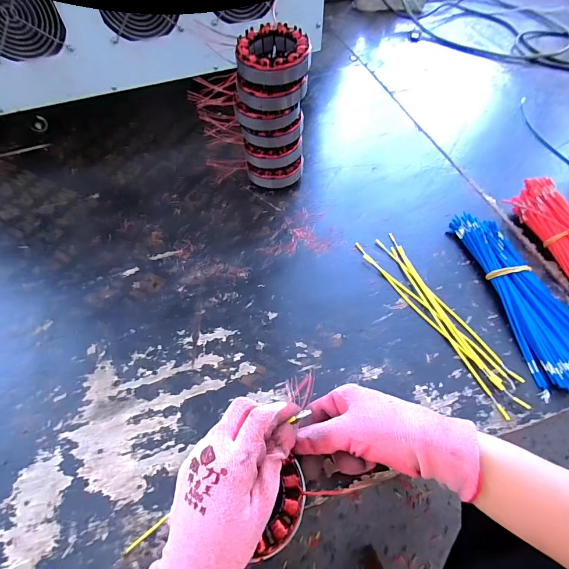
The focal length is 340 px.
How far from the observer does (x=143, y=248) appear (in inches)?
18.58

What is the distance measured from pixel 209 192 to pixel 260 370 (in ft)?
0.99

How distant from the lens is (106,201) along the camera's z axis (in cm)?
52.6

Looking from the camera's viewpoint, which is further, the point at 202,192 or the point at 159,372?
the point at 202,192

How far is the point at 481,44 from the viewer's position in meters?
0.78

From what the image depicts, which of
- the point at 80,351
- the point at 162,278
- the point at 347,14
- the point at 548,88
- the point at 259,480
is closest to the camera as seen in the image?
the point at 259,480

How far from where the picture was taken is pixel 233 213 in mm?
507

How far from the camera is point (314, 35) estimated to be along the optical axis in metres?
0.62

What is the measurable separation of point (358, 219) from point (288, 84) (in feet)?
0.64

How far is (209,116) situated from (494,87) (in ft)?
1.83

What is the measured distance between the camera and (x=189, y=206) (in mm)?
516

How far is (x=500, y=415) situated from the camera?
33.5cm

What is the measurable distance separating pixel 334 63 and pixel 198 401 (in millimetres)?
724

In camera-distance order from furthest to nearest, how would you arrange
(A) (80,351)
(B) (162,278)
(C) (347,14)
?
1. (C) (347,14)
2. (B) (162,278)
3. (A) (80,351)

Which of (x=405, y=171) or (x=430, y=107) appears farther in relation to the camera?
(x=430, y=107)

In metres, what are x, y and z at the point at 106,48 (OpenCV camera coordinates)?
(-0.278, -0.370, 0.535)

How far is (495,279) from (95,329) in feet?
1.57

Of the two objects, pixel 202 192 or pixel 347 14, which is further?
pixel 347 14

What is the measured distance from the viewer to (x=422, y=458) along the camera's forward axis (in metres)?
0.24

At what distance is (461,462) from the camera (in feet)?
0.77

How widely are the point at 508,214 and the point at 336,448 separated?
0.41m

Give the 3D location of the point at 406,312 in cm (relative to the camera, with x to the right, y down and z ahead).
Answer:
(14.5, 3.3, 40.5)

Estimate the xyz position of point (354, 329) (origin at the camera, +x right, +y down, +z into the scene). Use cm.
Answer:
(8.1, 5.2, 39.6)
